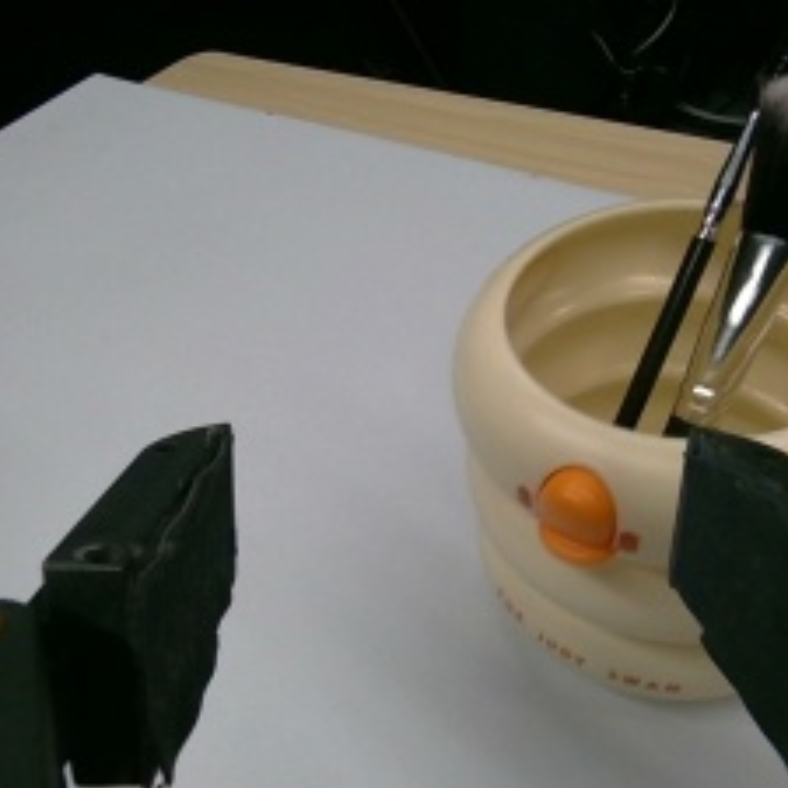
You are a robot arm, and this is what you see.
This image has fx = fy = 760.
> Let me know the depth of the thin black-handled brush at 681,299.
19.1 cm
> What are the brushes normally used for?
They look like make-up brushes, which are normally used to apply cosmetics.
> Could you figure out which of the fluffy-headed brush at 779,194 and the cup at 625,481 is farther away?
The fluffy-headed brush
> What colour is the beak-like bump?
The beak-like bump is orange.
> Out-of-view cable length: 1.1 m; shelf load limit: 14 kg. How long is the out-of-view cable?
The out-of-view cable is 1.1 m long.
> How far should the jaws open to grab the small orange emblem at 576,513?
1.5 cm
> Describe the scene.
A cream, rounded pot with an orange beak stands on a pale surface and holds some brushes. Two dark gripper fingers reach in from the lower left and right. A light wooden edge and a dark background are visible behind.
